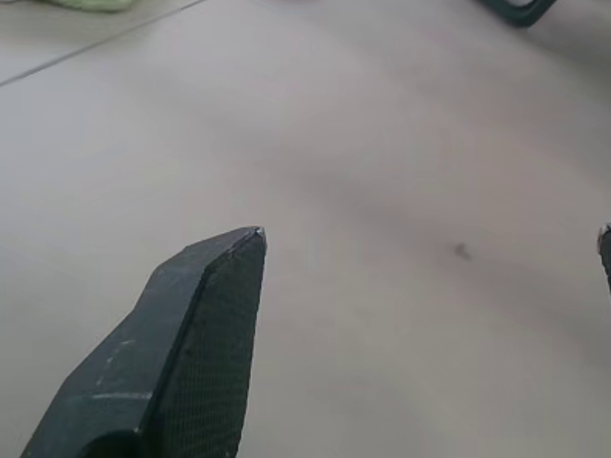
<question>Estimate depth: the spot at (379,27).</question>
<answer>about 34.7 cm</answer>
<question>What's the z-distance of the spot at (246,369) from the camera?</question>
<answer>about 8.9 cm</answer>
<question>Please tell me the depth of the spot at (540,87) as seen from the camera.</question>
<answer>about 32.4 cm</answer>
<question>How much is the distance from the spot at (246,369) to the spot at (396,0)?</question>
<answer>about 33.0 cm</answer>
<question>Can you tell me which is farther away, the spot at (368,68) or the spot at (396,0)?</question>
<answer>the spot at (396,0)</answer>
